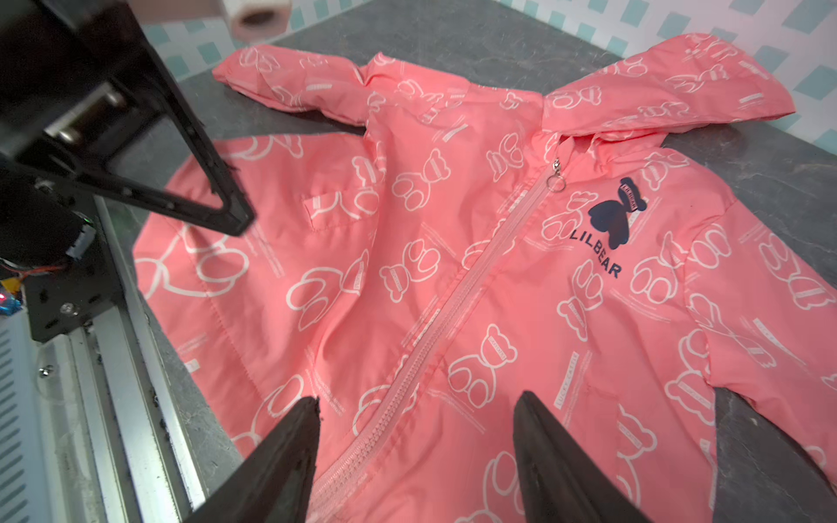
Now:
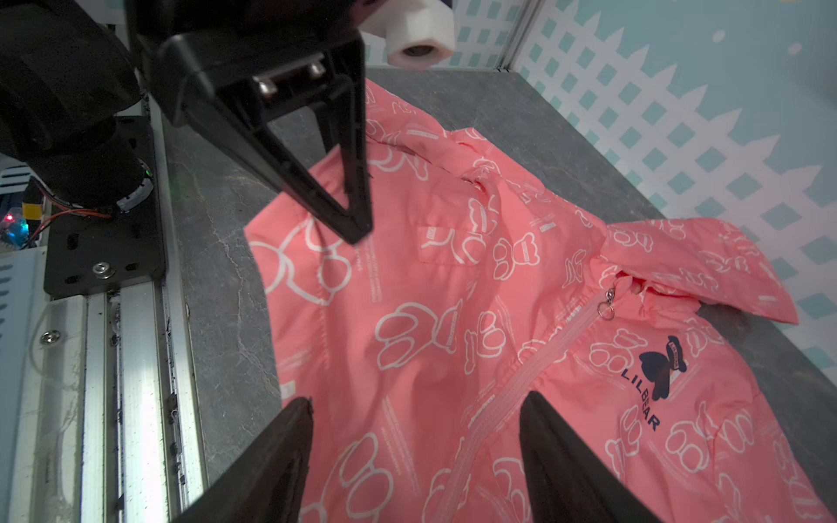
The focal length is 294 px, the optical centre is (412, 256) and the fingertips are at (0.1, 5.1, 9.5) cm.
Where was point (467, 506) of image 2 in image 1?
[416, 408]
